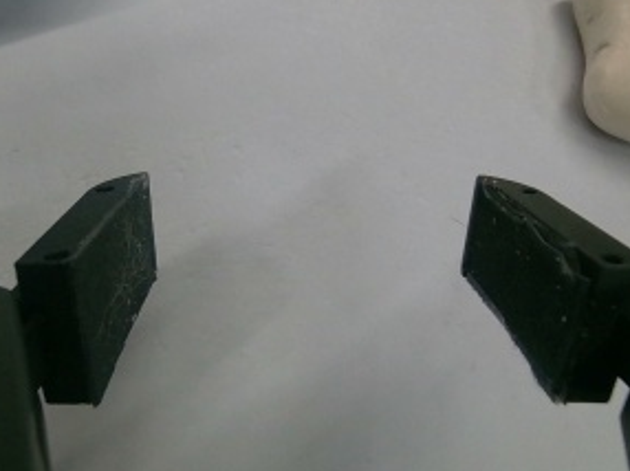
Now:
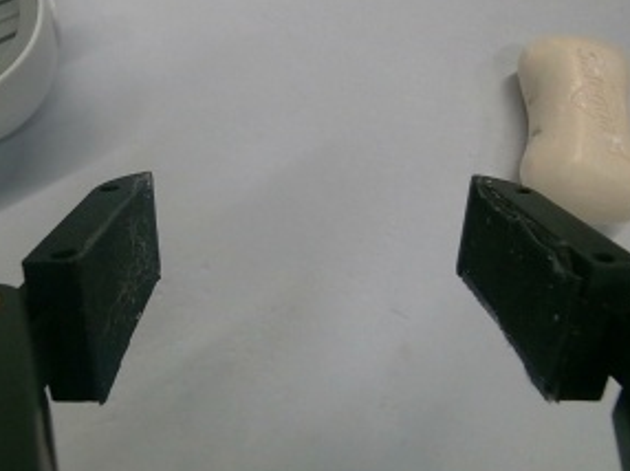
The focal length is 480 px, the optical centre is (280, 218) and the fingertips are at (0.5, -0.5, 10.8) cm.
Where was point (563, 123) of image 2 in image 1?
out of view
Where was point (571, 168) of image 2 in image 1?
out of view
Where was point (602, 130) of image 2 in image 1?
out of view
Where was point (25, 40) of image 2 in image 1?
out of view
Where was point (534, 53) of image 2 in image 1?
out of view
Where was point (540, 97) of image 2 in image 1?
[606, 12]
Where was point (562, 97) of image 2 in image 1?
out of view
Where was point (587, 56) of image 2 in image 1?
out of view
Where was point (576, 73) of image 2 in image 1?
out of view
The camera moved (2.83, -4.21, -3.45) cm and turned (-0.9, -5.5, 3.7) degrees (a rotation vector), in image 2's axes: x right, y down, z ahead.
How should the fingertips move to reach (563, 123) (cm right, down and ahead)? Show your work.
Same point in image 1: out of view, so can't triangulate
Depth ≈ 20.1 cm
Right of the camera ≈ 12.0 cm
Down from the camera ≈ -4.0 cm
Offset = (right, down, depth) − fingertips = (12.0, -4.0, 20.1) − (0.5, -0.5, 10.8) = (11.5, -3.5, 9.3) cm
Is that point where the fingertips would close? no
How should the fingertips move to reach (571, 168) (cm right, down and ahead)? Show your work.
Same point in image 1: out of view, so can't triangulate
Depth ≈ 19.1 cm
Right of the camera = (x − centre x) × depth / focal length = (571 − 280) × 19.1 / 480 = 11.6 cm
Down from the camera = (y − centre y) × depth / focal length = (168 − 218) × 19.1 / 480 = -2.0 cm
Offset = (right, down, depth) − fingertips = (11.6, -2.0, 19.1) − (0.5, -0.5, 10.8) = (11.1, -1.5, 8.3) cm
Is that point where the fingertips would close? no
